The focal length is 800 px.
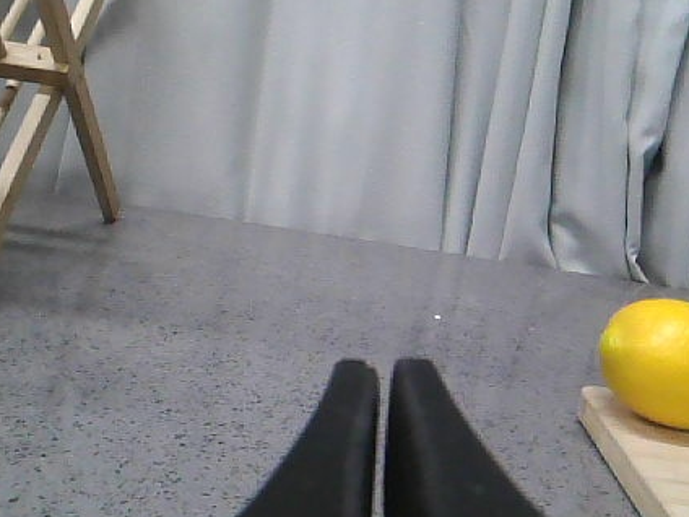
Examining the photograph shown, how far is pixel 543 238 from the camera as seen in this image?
786mm

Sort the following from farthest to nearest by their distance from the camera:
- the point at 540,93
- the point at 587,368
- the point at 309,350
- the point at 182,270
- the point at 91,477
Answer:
1. the point at 540,93
2. the point at 182,270
3. the point at 587,368
4. the point at 309,350
5. the point at 91,477

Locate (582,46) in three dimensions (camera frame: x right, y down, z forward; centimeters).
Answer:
(22.4, -19.9, 73.3)

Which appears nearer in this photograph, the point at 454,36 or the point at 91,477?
the point at 91,477

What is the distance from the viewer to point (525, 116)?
74.4 cm

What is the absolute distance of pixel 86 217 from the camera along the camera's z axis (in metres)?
0.72

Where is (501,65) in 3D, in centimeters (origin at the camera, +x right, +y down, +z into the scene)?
(14.7, -18.1, 73.5)

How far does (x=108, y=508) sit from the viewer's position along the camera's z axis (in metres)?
0.32

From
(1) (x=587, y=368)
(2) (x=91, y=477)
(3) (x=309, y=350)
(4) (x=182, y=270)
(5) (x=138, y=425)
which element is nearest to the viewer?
(2) (x=91, y=477)

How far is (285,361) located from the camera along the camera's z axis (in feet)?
1.57

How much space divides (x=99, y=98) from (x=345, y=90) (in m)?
0.23

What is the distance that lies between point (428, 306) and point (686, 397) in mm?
251

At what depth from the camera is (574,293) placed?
2.331 feet

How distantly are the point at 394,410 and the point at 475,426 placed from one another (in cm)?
34.6

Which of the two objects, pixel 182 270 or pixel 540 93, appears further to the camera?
pixel 540 93

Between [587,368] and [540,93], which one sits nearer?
[587,368]

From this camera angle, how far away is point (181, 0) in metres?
0.73

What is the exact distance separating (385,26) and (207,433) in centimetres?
46.4

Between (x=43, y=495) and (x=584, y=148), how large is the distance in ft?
1.91

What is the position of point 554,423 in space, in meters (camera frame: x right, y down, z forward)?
(0.117, 0.091, 0.450)

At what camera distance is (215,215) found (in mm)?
794

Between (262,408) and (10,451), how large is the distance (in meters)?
0.12

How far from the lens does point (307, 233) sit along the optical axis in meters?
0.78
